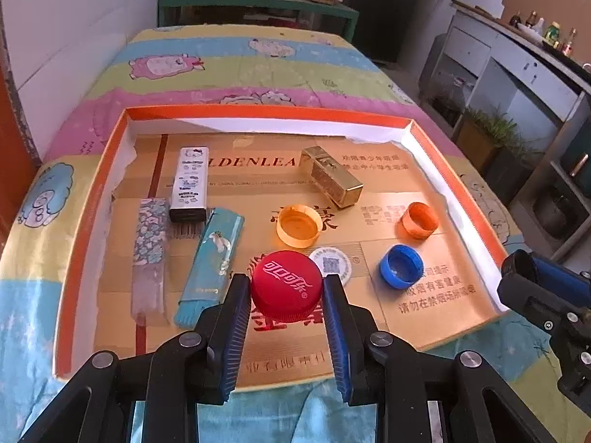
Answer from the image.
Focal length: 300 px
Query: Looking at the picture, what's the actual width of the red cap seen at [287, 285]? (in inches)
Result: 1.1
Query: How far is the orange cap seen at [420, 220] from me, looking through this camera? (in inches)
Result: 9.1
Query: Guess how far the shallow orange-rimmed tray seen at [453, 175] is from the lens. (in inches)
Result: 9.8
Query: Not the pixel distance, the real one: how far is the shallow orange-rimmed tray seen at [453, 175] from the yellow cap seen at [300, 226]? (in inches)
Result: 6.3
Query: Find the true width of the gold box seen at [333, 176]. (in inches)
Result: 1.0
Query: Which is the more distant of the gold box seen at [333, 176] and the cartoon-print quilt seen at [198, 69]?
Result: cartoon-print quilt
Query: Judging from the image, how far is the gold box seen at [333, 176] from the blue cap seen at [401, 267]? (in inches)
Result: 3.4
